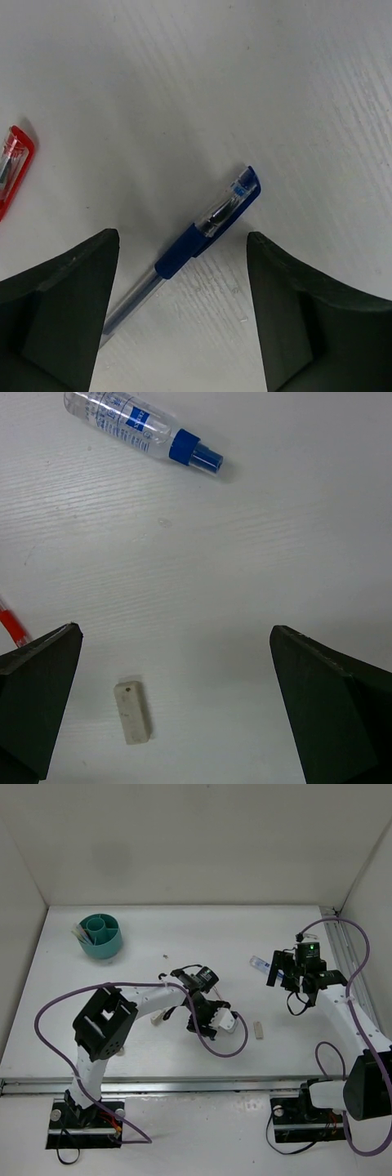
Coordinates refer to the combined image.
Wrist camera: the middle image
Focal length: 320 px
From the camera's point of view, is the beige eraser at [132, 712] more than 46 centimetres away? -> No
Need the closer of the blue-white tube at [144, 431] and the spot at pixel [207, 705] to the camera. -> blue-white tube at [144, 431]
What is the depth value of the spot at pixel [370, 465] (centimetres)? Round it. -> 25
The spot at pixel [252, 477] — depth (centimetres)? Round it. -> 25
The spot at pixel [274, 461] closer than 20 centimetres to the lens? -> No
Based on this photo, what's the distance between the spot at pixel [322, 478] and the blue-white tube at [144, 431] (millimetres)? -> 139
